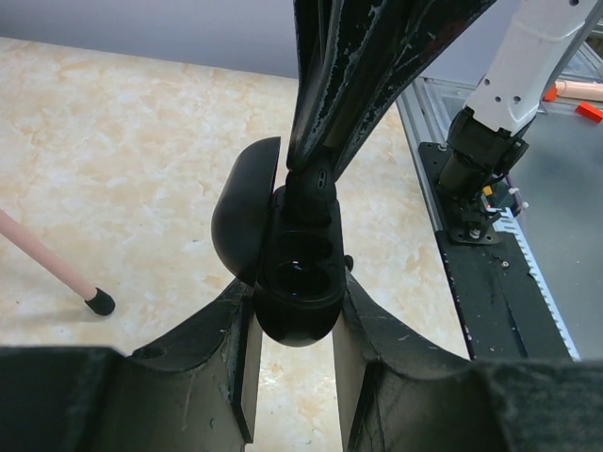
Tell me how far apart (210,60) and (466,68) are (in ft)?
1.619

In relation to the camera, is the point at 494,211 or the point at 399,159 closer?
the point at 494,211

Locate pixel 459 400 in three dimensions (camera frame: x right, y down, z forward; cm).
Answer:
(1.4, 1.6, 3.7)

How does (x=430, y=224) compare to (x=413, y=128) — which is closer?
(x=430, y=224)

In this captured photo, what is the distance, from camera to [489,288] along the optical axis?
1.627 feet

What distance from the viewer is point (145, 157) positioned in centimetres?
53.6

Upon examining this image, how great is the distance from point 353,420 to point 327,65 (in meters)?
0.082

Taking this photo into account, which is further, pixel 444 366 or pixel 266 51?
pixel 266 51

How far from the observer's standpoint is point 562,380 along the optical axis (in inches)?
1.30

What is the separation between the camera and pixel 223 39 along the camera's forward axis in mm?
725

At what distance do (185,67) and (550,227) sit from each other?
628mm

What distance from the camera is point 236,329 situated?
0.089 metres

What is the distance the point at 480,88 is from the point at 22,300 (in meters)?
0.522

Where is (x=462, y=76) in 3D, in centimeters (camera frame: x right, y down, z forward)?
(31.8, -29.6, 80.8)

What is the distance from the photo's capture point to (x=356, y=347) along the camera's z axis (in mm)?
79

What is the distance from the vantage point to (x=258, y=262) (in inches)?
4.03

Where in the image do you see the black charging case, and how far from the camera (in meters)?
[300,287], 0.108 meters

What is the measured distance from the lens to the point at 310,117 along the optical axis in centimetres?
11.4
